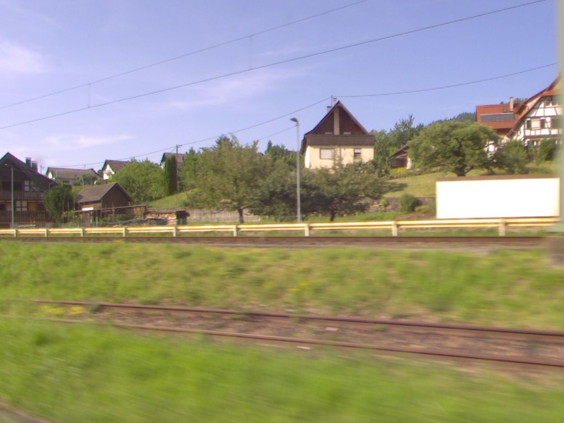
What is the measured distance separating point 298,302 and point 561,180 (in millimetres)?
5378

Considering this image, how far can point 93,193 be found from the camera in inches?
2398

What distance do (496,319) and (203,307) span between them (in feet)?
16.5

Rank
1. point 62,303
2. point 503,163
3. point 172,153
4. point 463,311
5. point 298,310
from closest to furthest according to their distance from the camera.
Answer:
point 463,311 < point 298,310 < point 62,303 < point 503,163 < point 172,153

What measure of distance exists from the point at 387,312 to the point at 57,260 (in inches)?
395

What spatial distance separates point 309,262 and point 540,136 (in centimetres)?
5716

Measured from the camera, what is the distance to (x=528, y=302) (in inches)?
287

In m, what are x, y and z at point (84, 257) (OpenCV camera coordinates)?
(-5.36, 1.22, 13.58)

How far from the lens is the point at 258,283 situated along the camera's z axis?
392 inches

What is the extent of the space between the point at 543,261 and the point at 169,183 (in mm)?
68485

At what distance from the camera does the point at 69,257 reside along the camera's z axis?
1375 cm

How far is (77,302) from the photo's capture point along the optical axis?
404 inches

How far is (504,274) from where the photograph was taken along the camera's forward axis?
26.6 ft

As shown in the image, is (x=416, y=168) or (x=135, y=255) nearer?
(x=135, y=255)

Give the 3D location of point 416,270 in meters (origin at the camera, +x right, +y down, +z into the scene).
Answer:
(2.53, 1.06, 8.64)

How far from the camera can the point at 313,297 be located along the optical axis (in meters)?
8.88

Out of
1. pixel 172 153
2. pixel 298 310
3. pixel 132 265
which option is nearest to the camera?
pixel 298 310

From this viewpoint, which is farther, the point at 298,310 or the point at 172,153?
the point at 172,153

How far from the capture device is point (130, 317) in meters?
8.51

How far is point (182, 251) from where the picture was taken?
497 inches

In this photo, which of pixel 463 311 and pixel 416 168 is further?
pixel 416 168

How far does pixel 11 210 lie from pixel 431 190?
48031mm

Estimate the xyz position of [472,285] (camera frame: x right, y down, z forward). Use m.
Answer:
(3.36, 1.26, 8.03)
